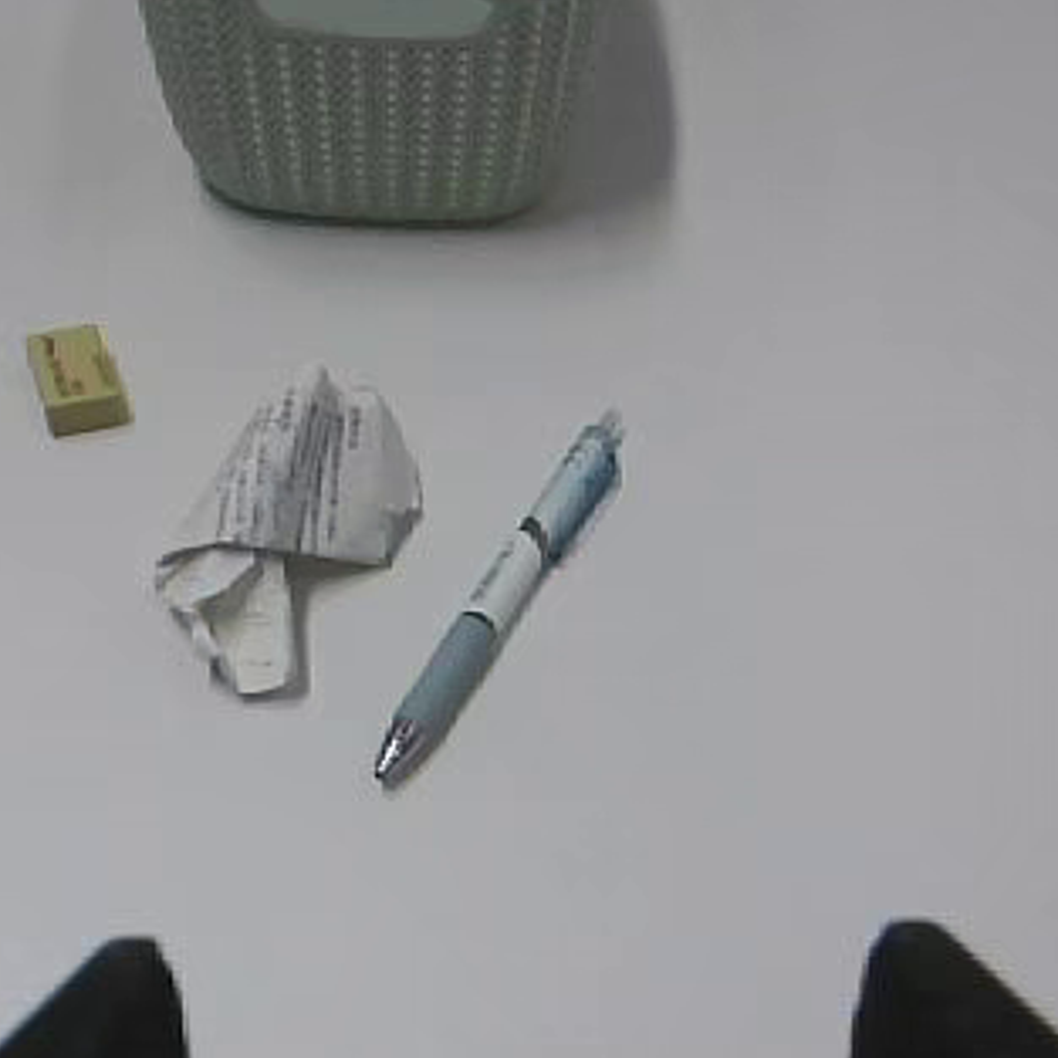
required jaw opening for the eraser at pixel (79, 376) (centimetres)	2.2
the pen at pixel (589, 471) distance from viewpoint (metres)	0.467
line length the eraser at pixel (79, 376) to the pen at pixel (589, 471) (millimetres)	147
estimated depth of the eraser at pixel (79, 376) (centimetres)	47.1
